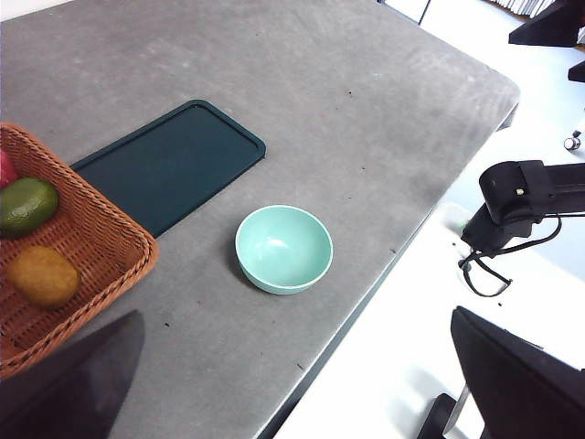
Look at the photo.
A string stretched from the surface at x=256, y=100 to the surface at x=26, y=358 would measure 525 millimeters.
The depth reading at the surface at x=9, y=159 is 487 millimeters.
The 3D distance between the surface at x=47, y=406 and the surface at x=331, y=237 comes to 521 millimeters.
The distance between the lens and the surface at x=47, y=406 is 83 millimeters.
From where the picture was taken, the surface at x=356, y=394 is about 470 millimeters away.
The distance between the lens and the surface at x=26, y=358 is 375 millimeters.
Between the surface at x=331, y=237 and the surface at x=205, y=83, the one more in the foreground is the surface at x=331, y=237.
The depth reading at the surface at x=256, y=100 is 739 millimeters.
